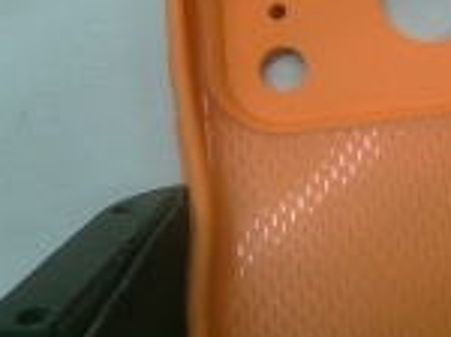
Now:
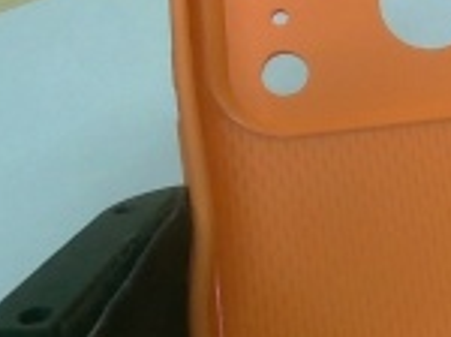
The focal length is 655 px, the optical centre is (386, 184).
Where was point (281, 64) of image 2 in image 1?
moved
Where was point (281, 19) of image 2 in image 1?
moved
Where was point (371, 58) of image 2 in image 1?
moved
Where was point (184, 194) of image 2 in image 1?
on the gripper
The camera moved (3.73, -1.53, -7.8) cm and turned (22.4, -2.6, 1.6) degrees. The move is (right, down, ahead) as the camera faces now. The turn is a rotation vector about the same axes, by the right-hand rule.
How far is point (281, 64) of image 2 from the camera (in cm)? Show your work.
In image 1: it moved, so can't triangulate
Estimated depth ~ 10.0 cm
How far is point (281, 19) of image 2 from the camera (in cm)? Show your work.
In image 1: it moved, so can't triangulate
Estimated depth ~ 10.1 cm
